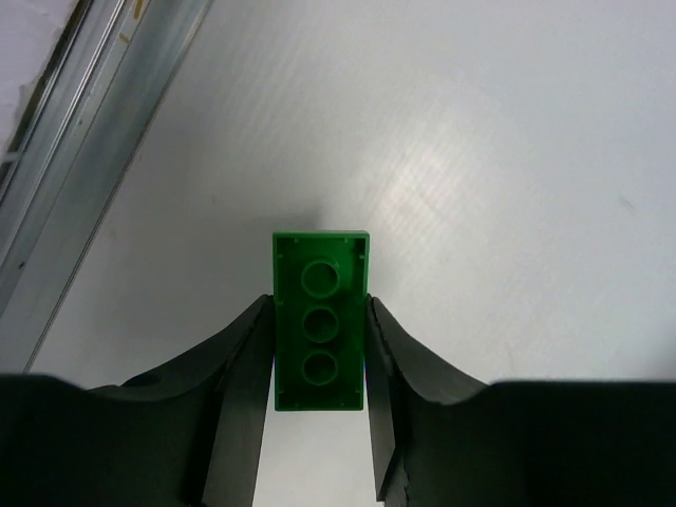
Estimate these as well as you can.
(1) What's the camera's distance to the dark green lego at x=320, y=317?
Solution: Around 14.3 centimeters
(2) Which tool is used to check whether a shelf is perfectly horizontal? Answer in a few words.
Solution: A spirit level
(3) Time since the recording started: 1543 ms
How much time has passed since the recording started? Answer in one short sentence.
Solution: 1543 ms have passed since the recording started.
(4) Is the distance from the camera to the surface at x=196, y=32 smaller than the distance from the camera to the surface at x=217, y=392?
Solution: No
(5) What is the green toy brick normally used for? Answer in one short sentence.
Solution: It is normally used for building things by snapping it together with other bricks.
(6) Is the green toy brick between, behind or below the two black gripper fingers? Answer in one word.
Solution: Between
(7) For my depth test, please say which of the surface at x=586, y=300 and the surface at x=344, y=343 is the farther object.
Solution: The surface at x=586, y=300
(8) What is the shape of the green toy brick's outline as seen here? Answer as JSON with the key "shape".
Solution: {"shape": "rectangle"}
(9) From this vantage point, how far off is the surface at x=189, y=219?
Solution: Around 18.3 centimeters
